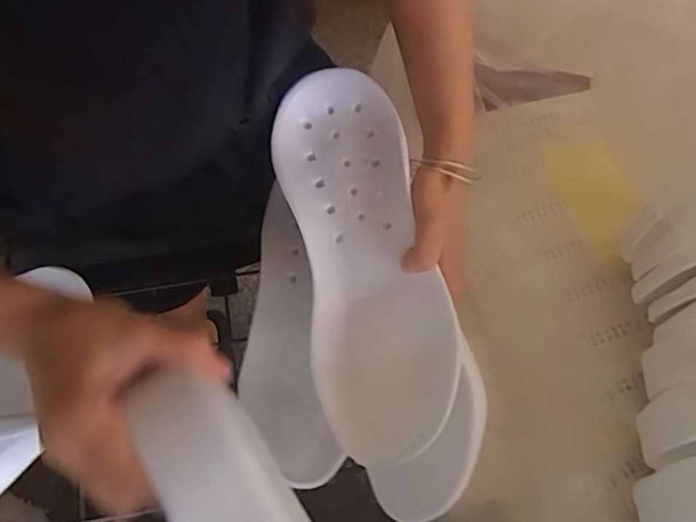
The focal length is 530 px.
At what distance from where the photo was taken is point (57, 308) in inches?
11.02

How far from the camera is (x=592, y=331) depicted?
49.2cm

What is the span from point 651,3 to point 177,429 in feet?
1.537

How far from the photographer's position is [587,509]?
0.425 meters

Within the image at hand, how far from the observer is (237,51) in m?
0.288

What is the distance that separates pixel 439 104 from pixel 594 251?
0.238 meters

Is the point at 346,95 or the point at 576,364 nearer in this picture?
the point at 346,95

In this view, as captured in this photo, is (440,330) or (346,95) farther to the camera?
(346,95)

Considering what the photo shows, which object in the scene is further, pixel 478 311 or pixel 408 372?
pixel 478 311

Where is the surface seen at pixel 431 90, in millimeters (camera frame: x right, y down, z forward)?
(62, -128, 400)

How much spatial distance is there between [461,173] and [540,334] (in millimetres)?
178

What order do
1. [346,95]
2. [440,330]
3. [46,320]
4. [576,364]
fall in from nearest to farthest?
[46,320]
[440,330]
[346,95]
[576,364]

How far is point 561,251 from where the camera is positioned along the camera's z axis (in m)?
0.518

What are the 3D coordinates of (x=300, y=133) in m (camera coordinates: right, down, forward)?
(-0.039, -0.104, 0.435)

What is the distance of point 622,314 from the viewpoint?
50.0cm

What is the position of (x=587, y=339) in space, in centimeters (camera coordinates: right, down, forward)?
(21.9, 7.2, 48.8)

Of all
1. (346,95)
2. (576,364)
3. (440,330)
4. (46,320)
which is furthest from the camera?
(576,364)

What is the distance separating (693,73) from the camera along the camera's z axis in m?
0.419

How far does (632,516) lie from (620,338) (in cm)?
15.0

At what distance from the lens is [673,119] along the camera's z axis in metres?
0.439

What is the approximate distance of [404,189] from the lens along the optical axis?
15.98 inches

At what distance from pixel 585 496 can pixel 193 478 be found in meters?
0.331

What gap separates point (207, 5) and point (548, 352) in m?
0.387
